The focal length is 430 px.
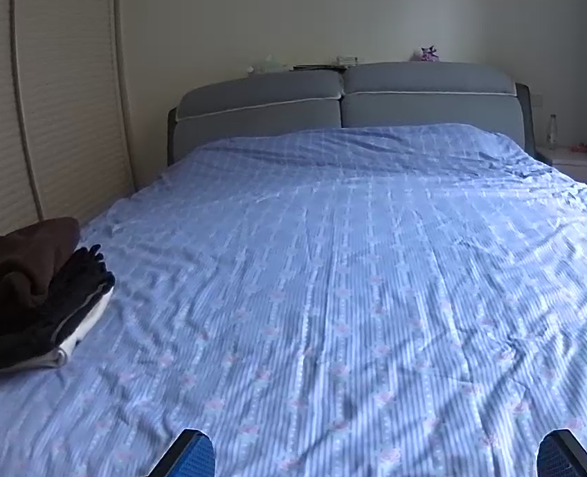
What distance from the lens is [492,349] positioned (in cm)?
49.6

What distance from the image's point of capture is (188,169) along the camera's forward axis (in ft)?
5.942

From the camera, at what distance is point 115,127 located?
2470 mm

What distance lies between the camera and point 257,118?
2.131 metres

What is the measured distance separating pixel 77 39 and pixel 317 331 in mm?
2299

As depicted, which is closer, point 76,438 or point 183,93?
point 76,438

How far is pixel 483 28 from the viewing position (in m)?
2.037

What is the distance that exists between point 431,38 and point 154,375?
2.247 m

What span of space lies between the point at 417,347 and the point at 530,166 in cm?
122.6

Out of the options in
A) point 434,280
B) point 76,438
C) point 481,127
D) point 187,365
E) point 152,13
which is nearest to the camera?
point 76,438

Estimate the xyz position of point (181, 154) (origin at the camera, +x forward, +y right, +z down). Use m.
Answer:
(2.223, -0.607, -0.462)

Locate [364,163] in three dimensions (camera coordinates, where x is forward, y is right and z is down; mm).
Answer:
(1552, 254, -282)

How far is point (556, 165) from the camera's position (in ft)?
6.335

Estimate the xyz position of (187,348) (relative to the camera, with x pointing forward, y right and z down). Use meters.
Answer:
(0.604, -0.160, 0.156)

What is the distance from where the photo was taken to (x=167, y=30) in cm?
234.9

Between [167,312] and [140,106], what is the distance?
2221mm

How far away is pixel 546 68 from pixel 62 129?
263.9 cm

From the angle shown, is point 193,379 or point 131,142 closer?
point 193,379

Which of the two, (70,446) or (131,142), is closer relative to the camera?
(70,446)

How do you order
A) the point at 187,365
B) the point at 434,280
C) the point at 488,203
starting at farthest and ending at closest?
the point at 488,203, the point at 434,280, the point at 187,365

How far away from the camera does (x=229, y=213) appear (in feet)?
3.769

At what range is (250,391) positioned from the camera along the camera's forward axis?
1.657ft

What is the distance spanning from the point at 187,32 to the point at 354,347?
2396 mm
